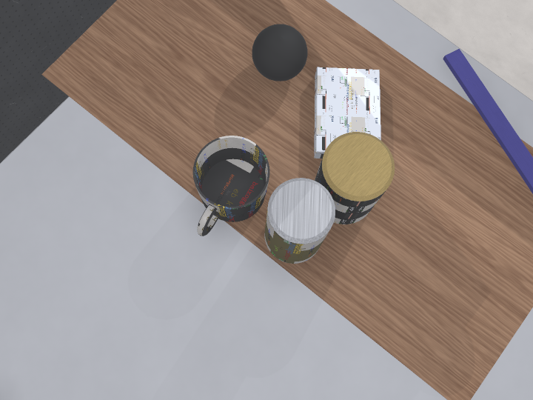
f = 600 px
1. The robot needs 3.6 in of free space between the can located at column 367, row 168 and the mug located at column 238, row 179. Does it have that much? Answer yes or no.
No
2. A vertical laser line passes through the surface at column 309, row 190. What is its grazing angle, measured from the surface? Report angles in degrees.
90
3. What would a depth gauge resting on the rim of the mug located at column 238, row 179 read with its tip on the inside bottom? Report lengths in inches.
2.5
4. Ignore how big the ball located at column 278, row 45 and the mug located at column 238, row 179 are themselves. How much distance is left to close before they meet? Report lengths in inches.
3.9
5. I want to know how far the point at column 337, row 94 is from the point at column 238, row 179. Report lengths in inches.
6.2
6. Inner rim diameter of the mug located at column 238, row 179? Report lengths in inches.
3.1
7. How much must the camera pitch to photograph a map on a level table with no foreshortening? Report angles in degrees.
16
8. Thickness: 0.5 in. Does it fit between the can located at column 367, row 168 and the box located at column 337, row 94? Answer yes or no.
No
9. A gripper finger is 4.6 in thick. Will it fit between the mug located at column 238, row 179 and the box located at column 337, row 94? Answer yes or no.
No
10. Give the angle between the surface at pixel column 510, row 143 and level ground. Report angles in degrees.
0
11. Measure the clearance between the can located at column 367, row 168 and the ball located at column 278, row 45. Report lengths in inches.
4.4
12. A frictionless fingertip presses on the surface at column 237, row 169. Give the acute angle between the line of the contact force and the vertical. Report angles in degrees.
0
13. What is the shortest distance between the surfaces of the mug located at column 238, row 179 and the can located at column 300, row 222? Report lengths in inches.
0.6
